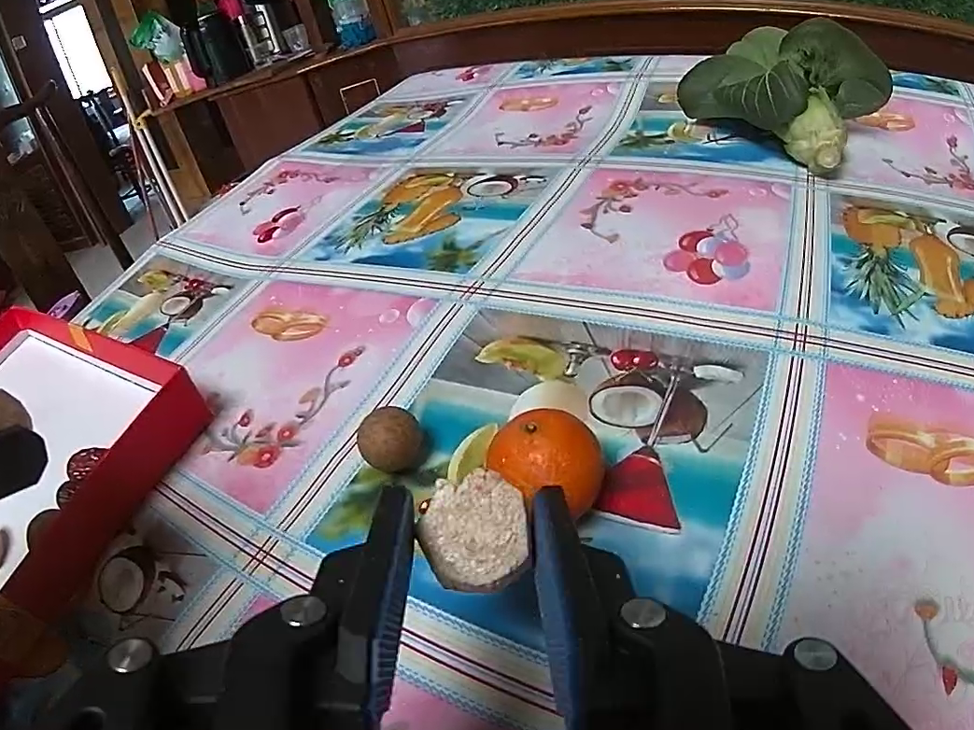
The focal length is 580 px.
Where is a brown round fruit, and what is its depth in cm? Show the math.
Position in the image: (388, 438)
Edge pixels: (357, 439), (423, 439)
Apparent size = 423 - 357 = 66 px
Physical size ≈ 2.2 cm
Distance = focal length * physical size / apparent size = 580 * 2.2 / 66 = 19.3 cm
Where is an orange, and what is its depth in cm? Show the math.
Position in the image: (544, 446)
Edge pixels: (508, 422), (597, 497)
Apparent size = sqrt((597 - 508)^2 + (497 - 422)^2) = 116 px
Physical size ≈ 3.3 cm
Distance = focal length * physical size / apparent size = 580 * 3.3 / 116 = 16.5 cm
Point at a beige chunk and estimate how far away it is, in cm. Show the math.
Position in the image: (472, 530)
Edge pixels: (467, 475), (478, 591)
Apparent size = sqrt((478 - 467)^2 + (591 - 475)^2) = 117 px
Physical size ≈ 2.4 cm
Distance = focal length * physical size / apparent size = 580 * 2.4 / 117 = 11.9 cm
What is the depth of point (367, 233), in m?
0.344
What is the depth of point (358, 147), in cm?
47.6
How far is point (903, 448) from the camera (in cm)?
14.4
